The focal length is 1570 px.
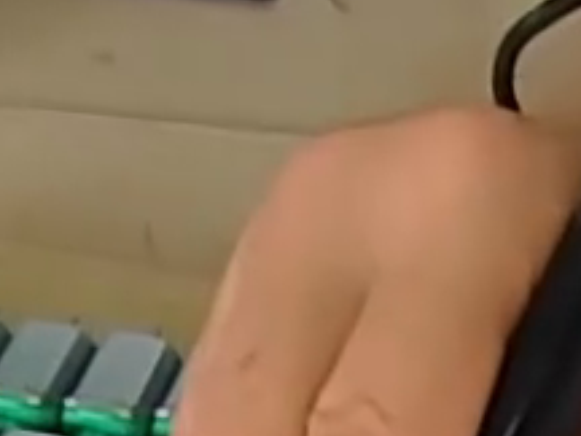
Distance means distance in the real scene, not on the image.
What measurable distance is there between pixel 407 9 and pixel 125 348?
154mm

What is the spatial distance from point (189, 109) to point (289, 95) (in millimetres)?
26

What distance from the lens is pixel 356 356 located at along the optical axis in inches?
9.06

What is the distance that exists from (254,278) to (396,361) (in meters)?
0.032

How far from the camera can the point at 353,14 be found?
0.440m

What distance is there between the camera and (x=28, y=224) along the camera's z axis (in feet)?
1.261

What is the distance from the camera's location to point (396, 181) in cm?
24.5

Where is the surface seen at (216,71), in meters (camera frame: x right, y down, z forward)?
(-0.020, -0.040, 0.424)

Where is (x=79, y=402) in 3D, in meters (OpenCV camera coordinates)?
(-0.044, 0.038, 0.328)

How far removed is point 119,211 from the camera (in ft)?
1.265

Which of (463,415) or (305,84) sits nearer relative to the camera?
(463,415)

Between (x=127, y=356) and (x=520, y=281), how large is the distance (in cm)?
12.5

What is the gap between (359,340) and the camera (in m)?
0.231

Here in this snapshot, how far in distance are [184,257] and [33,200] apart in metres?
0.043

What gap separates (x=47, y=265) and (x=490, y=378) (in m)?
0.174

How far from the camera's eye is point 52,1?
454 mm

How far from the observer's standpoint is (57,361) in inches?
13.26

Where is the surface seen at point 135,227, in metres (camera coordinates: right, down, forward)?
(-0.037, 0.002, 0.382)

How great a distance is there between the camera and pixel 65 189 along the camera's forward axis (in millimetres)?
393
